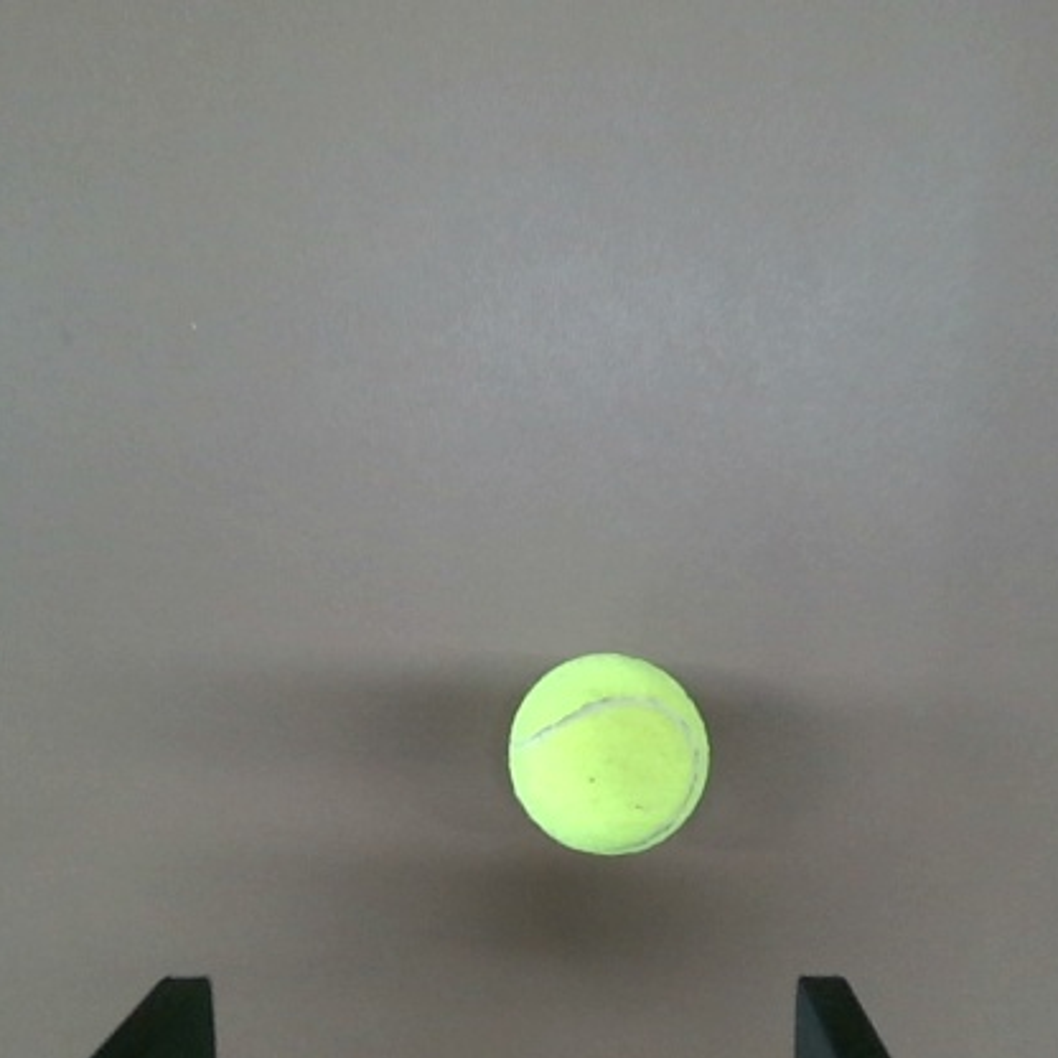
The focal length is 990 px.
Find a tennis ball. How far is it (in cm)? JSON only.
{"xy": [606, 754], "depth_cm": 30.4}
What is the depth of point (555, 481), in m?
0.347
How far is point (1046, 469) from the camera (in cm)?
34.0
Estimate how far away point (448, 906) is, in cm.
36.7
